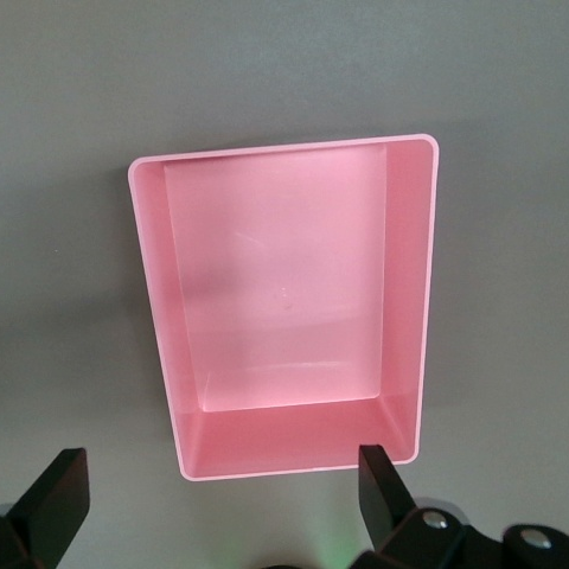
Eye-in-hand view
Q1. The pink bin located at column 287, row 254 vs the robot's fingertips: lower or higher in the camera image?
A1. Higher.

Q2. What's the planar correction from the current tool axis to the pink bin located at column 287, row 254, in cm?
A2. Right: 4.9 cm; up: 5.6 cm.

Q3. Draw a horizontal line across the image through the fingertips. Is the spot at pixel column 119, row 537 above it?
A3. No.

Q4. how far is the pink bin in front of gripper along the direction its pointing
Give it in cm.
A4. 32.6 cm.

